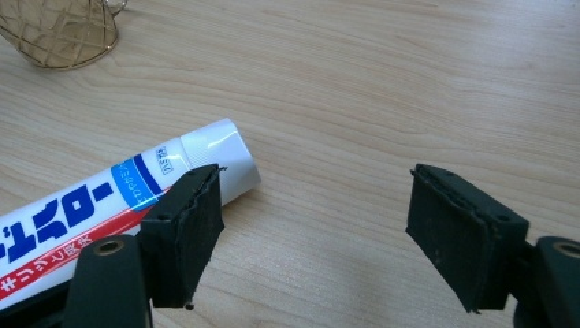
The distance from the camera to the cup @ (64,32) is 207 mm.
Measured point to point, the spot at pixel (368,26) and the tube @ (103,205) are 228 mm apart.
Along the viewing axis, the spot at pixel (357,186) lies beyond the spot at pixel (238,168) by 29 mm.
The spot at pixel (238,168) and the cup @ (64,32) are 182 mm apart.
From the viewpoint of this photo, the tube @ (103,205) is 120 mm away.
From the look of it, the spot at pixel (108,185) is 124 mm from the camera.
